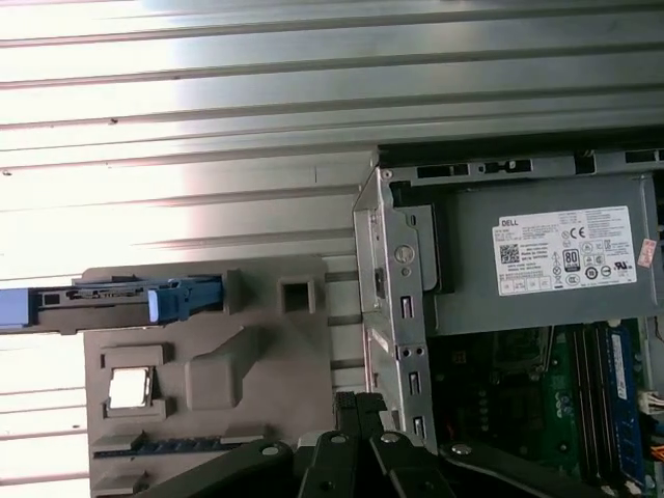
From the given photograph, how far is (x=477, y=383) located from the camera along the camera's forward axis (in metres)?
0.354

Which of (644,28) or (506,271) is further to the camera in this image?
(644,28)

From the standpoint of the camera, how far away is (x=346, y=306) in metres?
0.378

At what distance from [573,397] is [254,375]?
28.2 cm

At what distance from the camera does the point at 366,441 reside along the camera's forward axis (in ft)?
0.398

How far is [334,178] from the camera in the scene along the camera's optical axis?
38.2 centimetres

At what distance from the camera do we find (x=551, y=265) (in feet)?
0.728

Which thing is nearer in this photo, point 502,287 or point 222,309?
point 502,287

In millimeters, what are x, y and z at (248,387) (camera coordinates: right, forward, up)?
(-72, 366, -119)

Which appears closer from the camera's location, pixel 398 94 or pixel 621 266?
pixel 621 266

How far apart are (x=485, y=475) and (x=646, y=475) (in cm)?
37.7

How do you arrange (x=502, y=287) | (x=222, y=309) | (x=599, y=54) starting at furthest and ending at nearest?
(x=599, y=54) → (x=222, y=309) → (x=502, y=287)

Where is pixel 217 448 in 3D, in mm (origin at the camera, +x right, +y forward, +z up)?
(-96, 349, -166)

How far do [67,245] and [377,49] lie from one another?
1.121 ft

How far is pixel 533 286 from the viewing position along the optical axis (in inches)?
8.72

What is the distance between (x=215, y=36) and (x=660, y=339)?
49.4cm

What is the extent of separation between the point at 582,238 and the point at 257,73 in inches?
12.11

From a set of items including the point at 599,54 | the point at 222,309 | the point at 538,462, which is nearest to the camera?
the point at 222,309

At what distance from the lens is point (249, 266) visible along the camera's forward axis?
1.220ft

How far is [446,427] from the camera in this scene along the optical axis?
354 millimetres

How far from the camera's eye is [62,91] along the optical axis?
1.252 feet

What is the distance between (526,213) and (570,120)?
0.233m

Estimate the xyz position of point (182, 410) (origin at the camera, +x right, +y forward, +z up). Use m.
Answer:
(-0.131, 0.363, -0.139)
